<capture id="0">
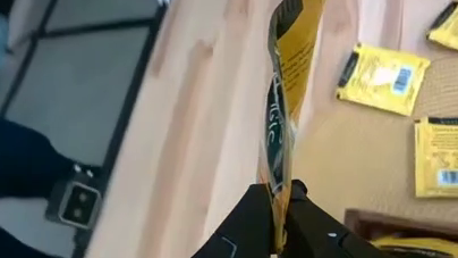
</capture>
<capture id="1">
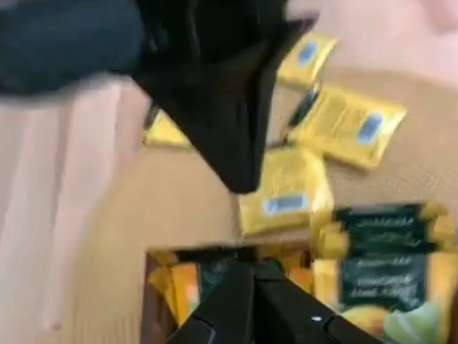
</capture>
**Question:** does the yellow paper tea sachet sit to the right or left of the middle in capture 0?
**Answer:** right

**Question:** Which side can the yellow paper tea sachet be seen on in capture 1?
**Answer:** right

